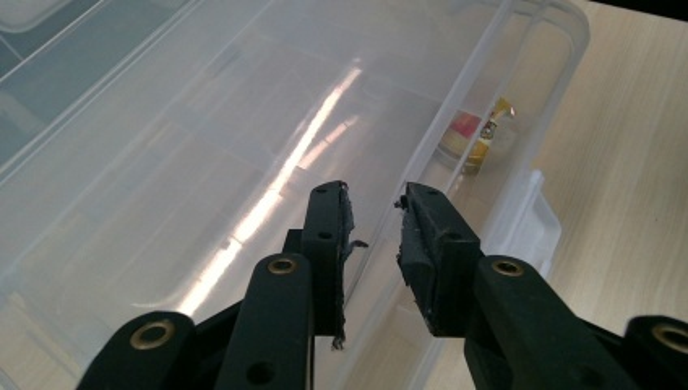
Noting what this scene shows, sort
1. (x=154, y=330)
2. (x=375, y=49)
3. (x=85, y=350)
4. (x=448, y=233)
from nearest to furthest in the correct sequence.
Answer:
1. (x=154, y=330)
2. (x=448, y=233)
3. (x=85, y=350)
4. (x=375, y=49)

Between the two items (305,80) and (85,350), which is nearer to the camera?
(85,350)

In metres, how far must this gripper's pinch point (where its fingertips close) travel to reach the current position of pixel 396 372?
0.161

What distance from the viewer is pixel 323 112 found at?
340 mm

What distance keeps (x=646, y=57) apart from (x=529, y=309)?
0.407m

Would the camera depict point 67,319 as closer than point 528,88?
Yes

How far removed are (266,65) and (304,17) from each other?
66 mm

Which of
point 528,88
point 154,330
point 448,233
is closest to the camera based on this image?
point 154,330

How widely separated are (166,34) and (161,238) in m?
0.234

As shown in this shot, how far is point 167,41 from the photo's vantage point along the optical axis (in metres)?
0.383

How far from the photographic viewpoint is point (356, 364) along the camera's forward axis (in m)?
0.235

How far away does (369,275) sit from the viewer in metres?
0.263

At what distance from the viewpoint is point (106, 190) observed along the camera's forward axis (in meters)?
0.322

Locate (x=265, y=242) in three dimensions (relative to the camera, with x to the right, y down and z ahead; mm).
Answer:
(-65, 39, 291)

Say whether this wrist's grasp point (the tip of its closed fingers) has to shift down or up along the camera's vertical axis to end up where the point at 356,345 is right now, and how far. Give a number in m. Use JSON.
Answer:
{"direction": "down", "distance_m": 0.095}

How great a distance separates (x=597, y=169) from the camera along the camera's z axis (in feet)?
0.936

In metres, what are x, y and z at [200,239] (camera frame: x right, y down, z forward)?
(-0.122, 0.038, 0.298)

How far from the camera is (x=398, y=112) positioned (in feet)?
1.086

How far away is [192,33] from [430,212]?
1.293 feet

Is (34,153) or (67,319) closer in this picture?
(67,319)

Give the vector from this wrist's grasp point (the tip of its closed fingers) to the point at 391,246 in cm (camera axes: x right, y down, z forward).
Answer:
(2.7, 3.2, 15.7)

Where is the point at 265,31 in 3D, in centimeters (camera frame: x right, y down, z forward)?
(-8.6, -17.8, 38.2)

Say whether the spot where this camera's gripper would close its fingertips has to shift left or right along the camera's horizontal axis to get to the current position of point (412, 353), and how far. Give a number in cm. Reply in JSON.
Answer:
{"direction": "right", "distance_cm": 3.6}

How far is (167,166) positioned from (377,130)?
198 mm

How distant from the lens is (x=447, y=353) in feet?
0.762

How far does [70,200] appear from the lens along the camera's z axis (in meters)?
0.320

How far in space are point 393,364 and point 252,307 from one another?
19.8 cm
